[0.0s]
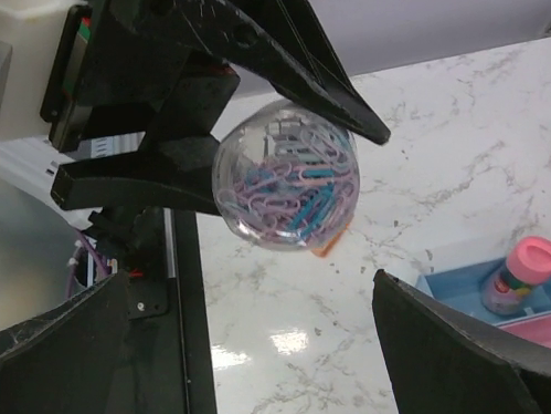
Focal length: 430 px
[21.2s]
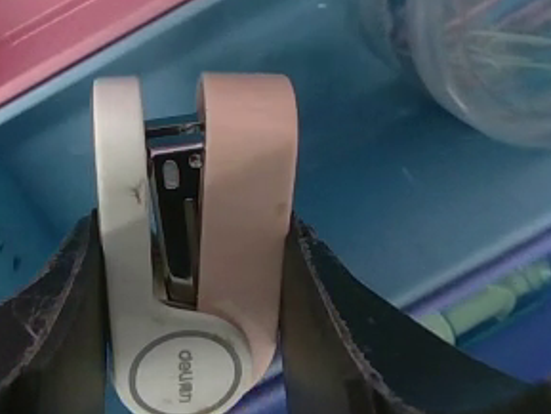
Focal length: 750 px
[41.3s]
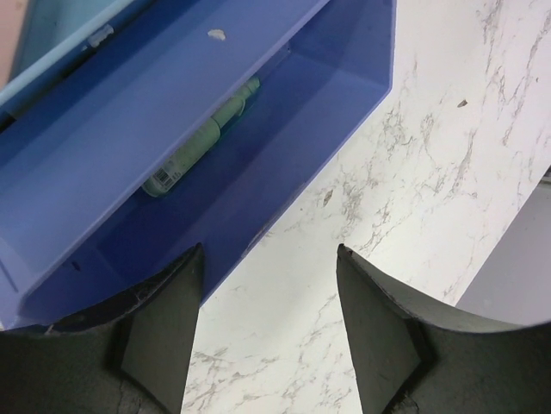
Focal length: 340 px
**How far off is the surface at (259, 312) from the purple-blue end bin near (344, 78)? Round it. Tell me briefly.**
Close to 17 centimetres.

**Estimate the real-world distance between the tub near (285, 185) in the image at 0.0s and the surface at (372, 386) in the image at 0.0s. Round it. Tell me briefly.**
approx 42 centimetres

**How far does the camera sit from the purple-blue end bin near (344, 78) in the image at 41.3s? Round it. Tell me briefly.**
Roughly 18 centimetres from the viewpoint.

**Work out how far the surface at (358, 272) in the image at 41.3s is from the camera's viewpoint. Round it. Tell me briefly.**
It's 11 centimetres away.

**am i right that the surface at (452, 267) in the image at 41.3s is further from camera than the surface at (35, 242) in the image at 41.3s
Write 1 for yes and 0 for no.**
1

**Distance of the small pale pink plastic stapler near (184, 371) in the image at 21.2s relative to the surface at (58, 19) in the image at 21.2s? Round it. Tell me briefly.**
I'd say 10 centimetres.

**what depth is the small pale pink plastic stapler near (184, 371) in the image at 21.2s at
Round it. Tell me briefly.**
Approximately 13 centimetres.

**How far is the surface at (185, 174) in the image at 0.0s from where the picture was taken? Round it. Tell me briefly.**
It's about 21 centimetres away.

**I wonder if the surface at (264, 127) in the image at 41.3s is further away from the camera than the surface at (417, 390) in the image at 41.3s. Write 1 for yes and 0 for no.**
1

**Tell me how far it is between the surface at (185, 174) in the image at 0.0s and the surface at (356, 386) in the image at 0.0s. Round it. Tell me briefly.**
Around 40 centimetres.

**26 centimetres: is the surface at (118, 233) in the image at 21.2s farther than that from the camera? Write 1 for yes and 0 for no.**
0

